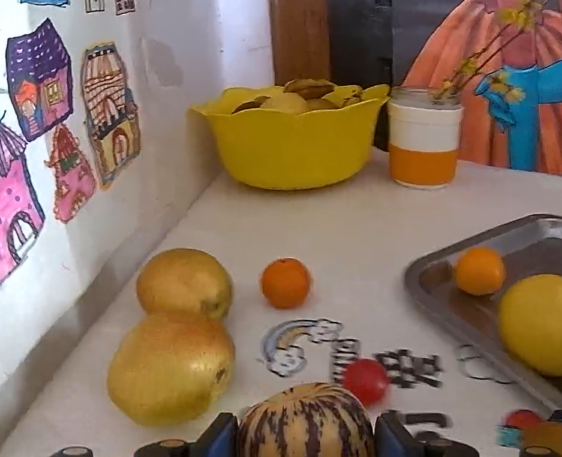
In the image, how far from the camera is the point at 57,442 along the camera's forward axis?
181 mm

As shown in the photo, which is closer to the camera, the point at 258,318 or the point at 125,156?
the point at 258,318

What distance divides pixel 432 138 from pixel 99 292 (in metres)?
0.354

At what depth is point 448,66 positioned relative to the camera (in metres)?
0.746

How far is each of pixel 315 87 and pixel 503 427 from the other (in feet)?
1.428

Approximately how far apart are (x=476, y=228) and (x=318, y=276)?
0.170 meters

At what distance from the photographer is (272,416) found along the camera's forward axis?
13.2cm

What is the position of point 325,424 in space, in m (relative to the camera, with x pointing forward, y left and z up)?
(0.127, -0.013, -0.060)

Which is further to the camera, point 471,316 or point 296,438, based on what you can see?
point 471,316

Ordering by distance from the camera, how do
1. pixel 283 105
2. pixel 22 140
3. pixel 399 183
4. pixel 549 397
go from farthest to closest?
pixel 399 183
pixel 283 105
pixel 22 140
pixel 549 397

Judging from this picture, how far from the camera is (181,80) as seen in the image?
445mm

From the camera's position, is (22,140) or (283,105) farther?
(283,105)

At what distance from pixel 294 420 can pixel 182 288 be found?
0.132 meters

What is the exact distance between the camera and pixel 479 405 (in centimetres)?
19.7

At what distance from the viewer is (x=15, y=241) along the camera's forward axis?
0.676ft

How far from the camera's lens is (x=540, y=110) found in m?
0.751

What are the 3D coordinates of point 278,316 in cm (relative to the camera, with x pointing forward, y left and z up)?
(28.0, 0.2, -5.6)

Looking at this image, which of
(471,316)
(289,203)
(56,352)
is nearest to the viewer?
(56,352)

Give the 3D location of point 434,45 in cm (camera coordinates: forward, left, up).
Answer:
(73.4, -27.0, 34.6)

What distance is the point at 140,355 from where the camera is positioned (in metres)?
0.188

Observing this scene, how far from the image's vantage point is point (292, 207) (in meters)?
0.442

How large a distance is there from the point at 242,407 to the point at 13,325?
0.129 meters

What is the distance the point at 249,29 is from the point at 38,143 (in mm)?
419
